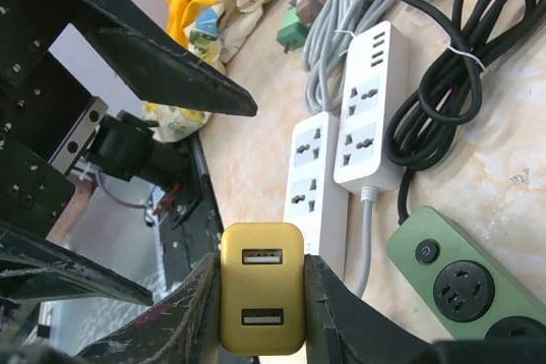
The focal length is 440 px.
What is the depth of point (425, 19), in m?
0.403
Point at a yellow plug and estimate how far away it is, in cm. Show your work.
Location: (261, 288)
Opposite edges: (262, 222), (262, 355)
Size in the image = 355 - 222 = 133 px
Actual size: about 3.9 cm
Distance from the camera = focal length * actual size / size in the image = 440 * 3.9 / 133 = 12.9 cm
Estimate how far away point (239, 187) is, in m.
0.544
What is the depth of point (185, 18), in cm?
67.8
